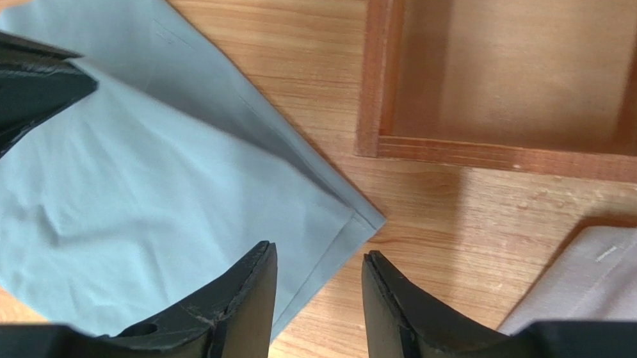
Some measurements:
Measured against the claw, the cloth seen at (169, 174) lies left.
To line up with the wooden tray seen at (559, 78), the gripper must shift right.
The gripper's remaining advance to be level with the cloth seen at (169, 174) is 1.9 inches.
